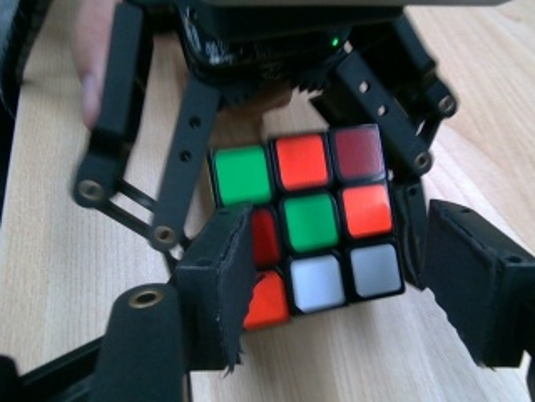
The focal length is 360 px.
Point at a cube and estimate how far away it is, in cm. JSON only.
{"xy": [315, 226], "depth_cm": 9.3}
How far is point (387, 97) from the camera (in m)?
0.12
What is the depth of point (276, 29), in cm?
6.8
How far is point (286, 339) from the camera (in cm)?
15.3
